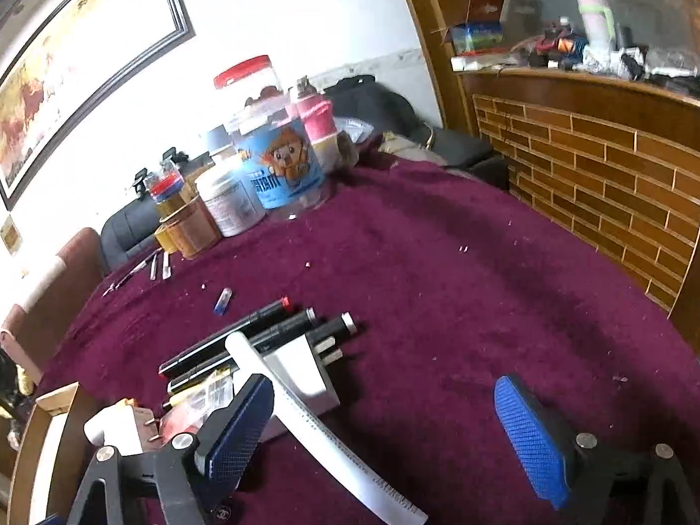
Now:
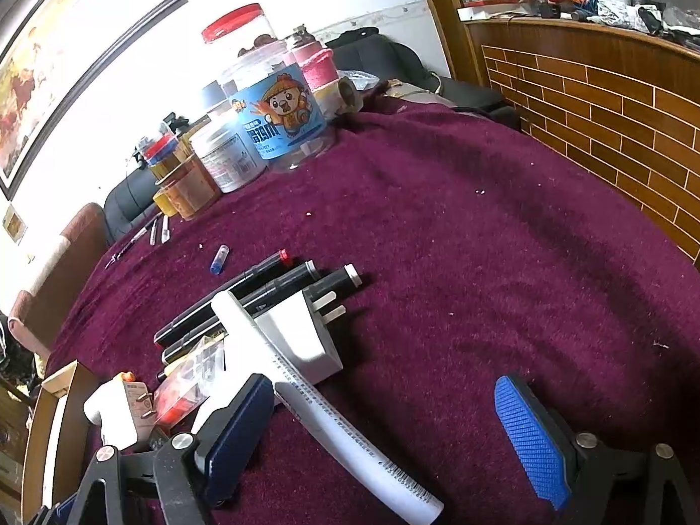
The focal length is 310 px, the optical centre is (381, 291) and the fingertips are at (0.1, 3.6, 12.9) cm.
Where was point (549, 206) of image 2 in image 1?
[524, 263]
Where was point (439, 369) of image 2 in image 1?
[424, 404]
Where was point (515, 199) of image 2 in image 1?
[494, 257]
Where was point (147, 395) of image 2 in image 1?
[154, 421]
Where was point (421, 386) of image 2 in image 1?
[408, 418]
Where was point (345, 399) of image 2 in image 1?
[342, 428]
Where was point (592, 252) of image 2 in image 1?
[560, 302]
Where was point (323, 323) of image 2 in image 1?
[323, 365]
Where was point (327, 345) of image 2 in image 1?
[327, 383]
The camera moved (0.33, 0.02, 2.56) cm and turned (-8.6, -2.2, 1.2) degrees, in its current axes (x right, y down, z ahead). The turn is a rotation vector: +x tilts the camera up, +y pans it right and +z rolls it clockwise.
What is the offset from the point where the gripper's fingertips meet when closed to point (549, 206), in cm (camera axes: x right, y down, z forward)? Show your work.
In image 1: (524, 263)
Lens distortion: too large to triangulate
Depth by eye: about 16.1 cm
Right of the camera: about 10.1 cm
Down from the camera: about -5.1 cm
From the fingertips = (right, down, depth) - fingertips = (10.1, -5.1, 16.1) - (0.1, 3.6, 12.9) = (10.0, -8.7, 3.2) cm
Would closing now pinch that exact spot? no
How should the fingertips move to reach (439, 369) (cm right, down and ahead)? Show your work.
In image 1: (424, 404)
Lens distortion: too large to triangulate
Depth by eye: about 13.9 cm
Right of the camera = (x - centre x) * depth / focal length = (439 - 381) * 13.9 / 310 = 2.6 cm
Down from the camera = (y - centre y) * depth / focal length = (369 - 291) * 13.9 / 310 = 3.5 cm
From the fingertips = (right, down, depth) - fingertips = (2.6, 3.5, 13.9) - (0.1, 3.6, 12.9) = (2.5, -0.1, 1.0) cm
Would closing now pinch that exact spot? maybe
